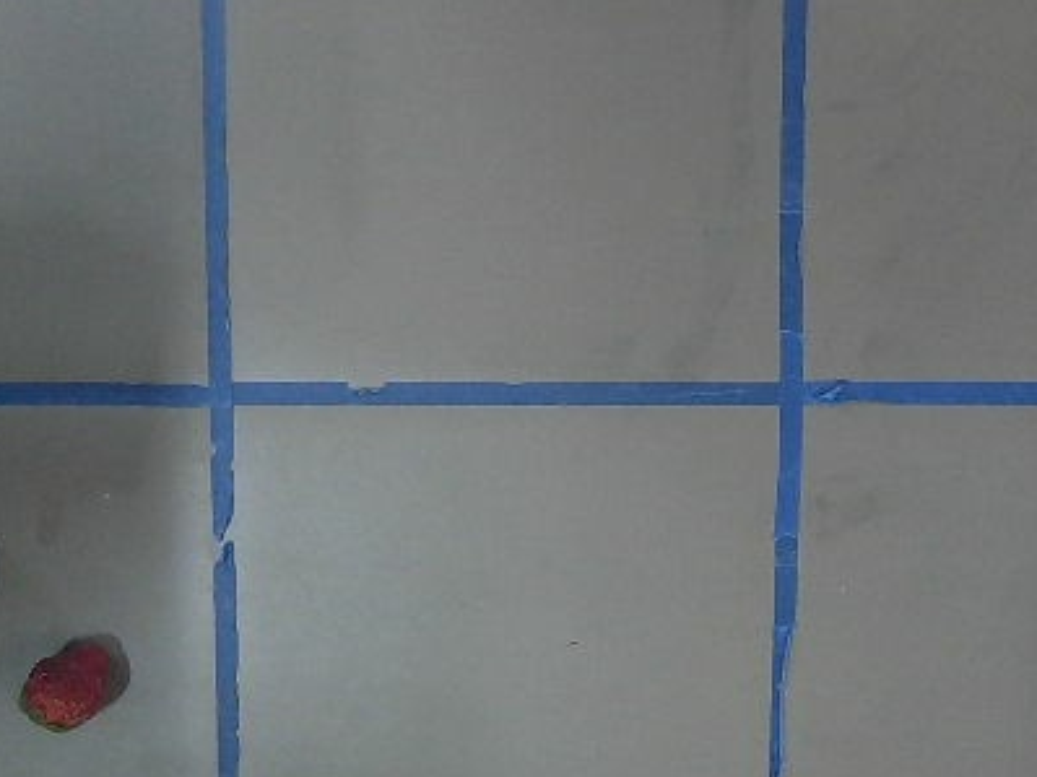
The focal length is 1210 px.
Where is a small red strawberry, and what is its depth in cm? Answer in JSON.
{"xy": [74, 684], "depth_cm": 50.5}
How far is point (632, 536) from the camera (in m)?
0.52
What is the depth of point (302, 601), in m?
0.53
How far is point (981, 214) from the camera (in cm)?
50.9
